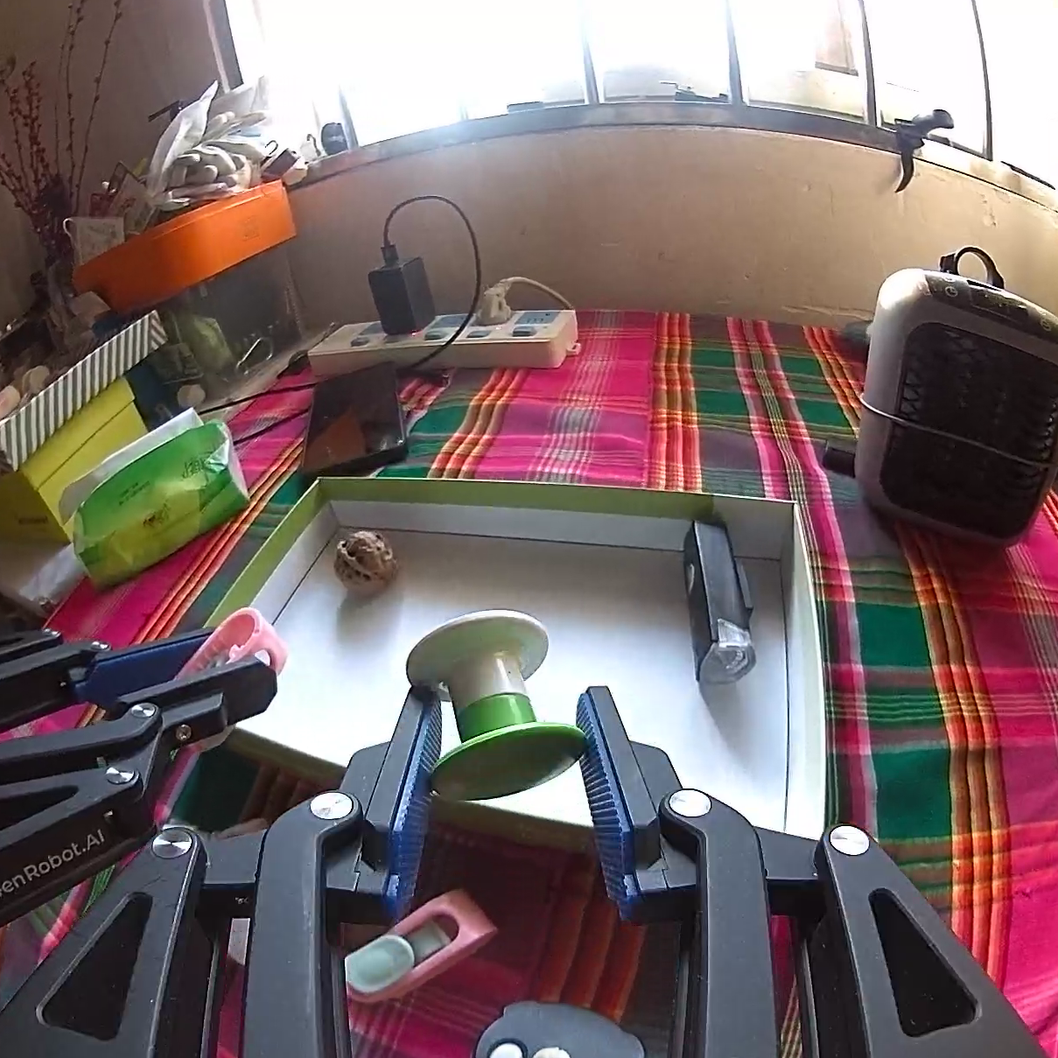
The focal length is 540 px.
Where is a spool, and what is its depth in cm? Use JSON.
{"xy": [479, 661], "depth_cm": 11.5}
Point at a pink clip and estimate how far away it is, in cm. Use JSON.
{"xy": [455, 906], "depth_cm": 13.6}
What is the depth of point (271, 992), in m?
0.04
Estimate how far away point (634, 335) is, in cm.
44.1
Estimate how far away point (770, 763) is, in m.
0.17
